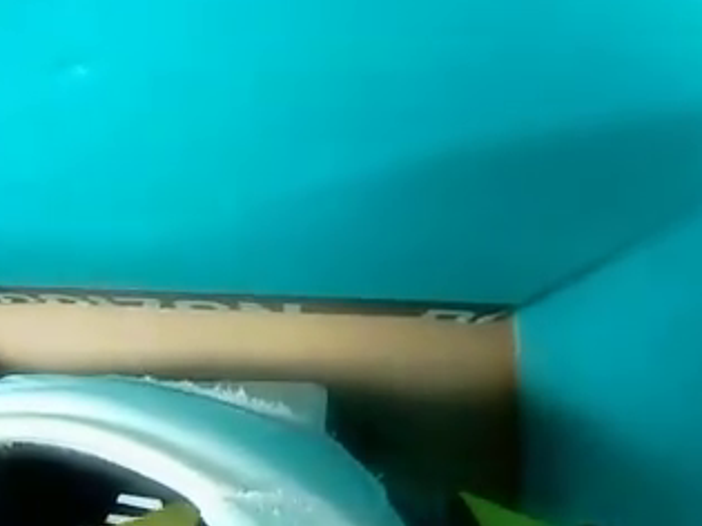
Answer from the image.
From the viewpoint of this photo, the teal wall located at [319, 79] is 2.1 inches away.
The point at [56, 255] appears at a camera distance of 4.1 inches.
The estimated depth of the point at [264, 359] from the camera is 6.0 inches.
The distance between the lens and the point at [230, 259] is 4.4 inches.
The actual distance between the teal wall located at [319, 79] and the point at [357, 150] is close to 0.7 inches.
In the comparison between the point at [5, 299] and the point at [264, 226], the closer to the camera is the point at [264, 226].
